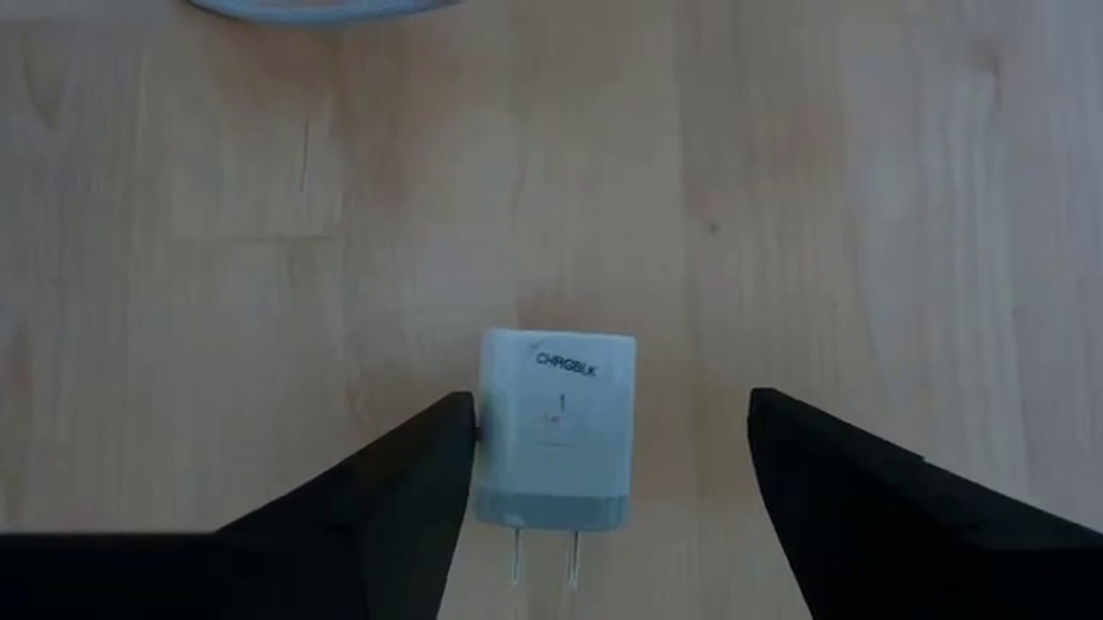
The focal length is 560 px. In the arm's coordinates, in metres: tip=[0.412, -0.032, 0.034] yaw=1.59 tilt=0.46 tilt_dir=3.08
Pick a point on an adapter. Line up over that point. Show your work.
Adapter: at (555, 429)
Spot straight below the gripper: (610, 404)
Offset right in the picture ≈ -0.010 m
Offset up in the picture ≈ -0.004 m
Picture right, in the arm's axes = (cos(yaw), sin(yaw)) = (cos(1.59), sin(1.59)) = (-0.019, 1.000)
Picture up, in the arm's axes = (-sin(yaw), cos(yaw)) = (-1.000, -0.019)
Move = offset right * picture right + offset up * picture up = -0.010 * (-0.019, 1.000) + (-0.004) * (-1.000, -0.019) = (0.004, -0.010) m
Target = tip + move = (0.412, -0.032) + (0.004, -0.010) = (0.416, -0.042) m
Length of the move = sqrt(0.004^2 + (-0.010)^2) = 0.011 m
Lined up before the move (within 0.02 m)? 0.011 < 0.02, so yes
